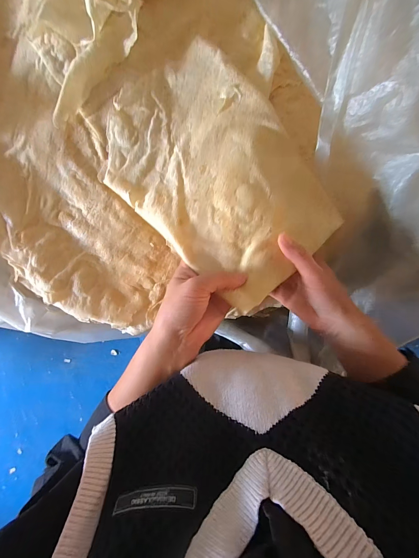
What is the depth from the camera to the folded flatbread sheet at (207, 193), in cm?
33.3
